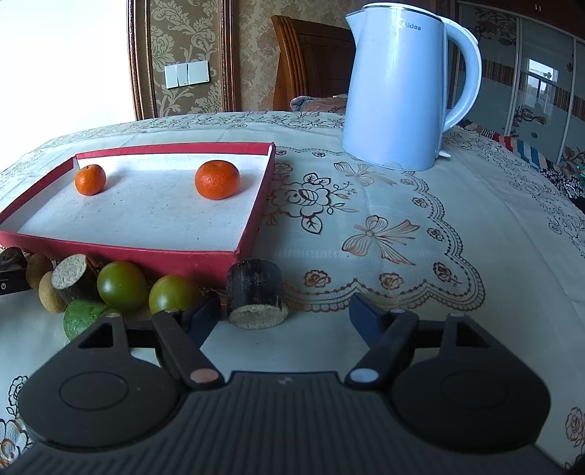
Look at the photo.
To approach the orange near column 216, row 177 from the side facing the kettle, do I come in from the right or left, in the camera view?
right
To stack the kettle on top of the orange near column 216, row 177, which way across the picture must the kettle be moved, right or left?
left
